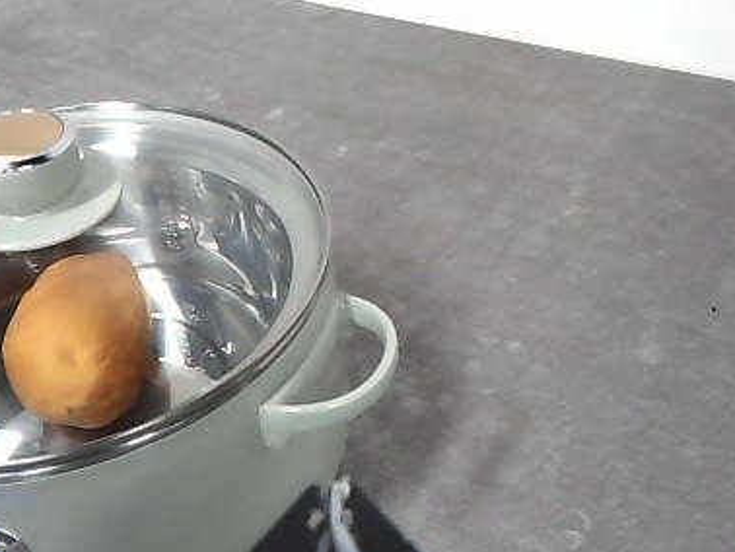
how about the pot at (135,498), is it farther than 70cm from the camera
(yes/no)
no

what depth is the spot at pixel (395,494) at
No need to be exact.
43cm

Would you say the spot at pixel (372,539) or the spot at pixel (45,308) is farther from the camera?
the spot at pixel (45,308)

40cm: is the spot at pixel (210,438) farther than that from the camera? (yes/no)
no

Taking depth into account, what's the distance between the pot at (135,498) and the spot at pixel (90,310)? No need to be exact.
11cm

